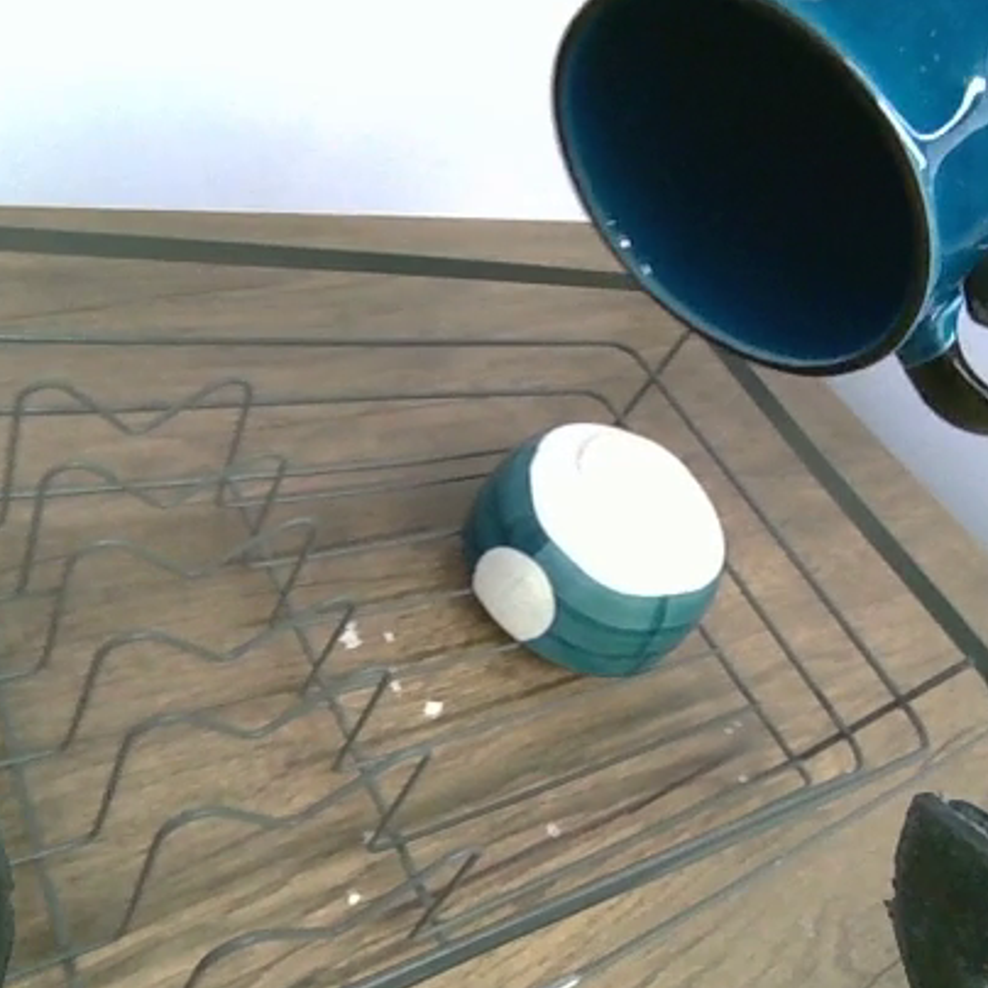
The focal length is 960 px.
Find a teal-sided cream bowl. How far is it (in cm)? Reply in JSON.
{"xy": [590, 536], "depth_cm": 37.7}
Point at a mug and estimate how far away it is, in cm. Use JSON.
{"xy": [813, 113], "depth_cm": 20.3}
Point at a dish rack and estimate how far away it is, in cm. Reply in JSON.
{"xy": [292, 835], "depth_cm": 32.7}
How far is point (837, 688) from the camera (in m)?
0.50
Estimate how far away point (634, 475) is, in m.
0.40
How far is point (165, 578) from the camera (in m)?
0.38
